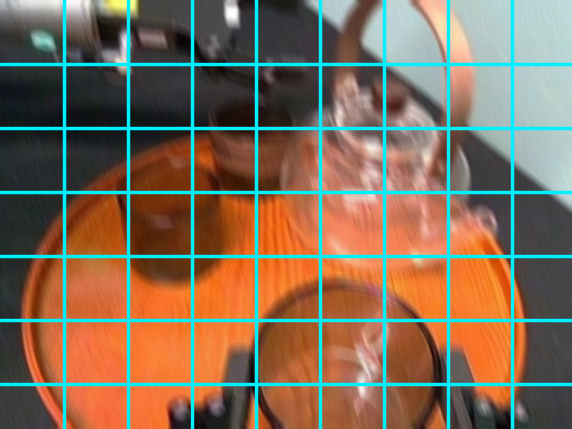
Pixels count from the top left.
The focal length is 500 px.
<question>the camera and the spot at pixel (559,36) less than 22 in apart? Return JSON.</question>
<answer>{"result": true}</answer>
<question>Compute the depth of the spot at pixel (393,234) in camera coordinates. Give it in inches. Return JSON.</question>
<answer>{"result_in": 13.3}</answer>
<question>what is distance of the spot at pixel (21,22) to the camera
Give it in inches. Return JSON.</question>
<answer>{"result_in": 14.1}</answer>
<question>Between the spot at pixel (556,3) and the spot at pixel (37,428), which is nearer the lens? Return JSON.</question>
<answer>{"result": "spot at pixel (37,428)"}</answer>
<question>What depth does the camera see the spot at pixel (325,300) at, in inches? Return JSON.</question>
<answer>{"result_in": 7.8}</answer>
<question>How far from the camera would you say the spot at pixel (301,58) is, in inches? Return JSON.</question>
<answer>{"result_in": 26.1}</answer>
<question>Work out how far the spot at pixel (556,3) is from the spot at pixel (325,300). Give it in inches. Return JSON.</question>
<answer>{"result_in": 15.1}</answer>
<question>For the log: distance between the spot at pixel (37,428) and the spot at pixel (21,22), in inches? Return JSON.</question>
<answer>{"result_in": 10.4}</answer>
